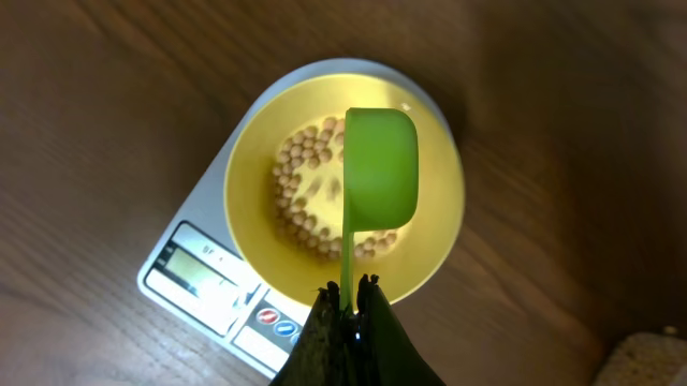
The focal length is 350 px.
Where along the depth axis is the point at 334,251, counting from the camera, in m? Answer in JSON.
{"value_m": 0.211}
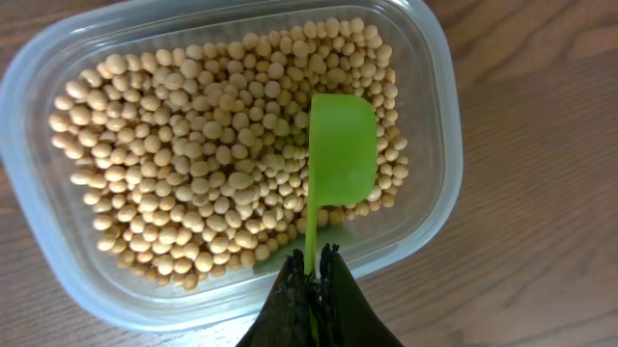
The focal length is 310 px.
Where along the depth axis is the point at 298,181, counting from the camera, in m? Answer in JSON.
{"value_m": 0.140}
